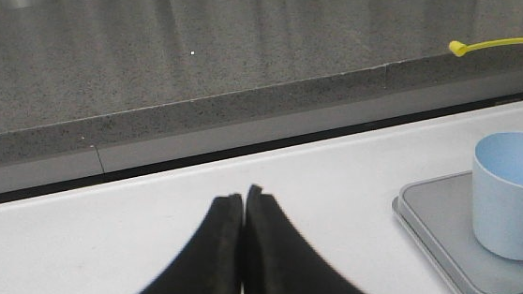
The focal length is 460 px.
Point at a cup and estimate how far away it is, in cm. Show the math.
Pixel: (507, 160)
Edges: (507, 132), (507, 257)
Size in pixels = 257 - 132 = 125 px
Actual size: about 9.9 cm
Depth = focal length * actual size / size in pixels = 460 * 9.9 / 125 = 36.4 cm
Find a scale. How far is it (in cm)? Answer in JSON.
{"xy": [497, 288], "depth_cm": 35.0}
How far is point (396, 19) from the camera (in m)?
0.710
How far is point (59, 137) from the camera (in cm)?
53.9
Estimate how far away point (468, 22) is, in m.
0.662
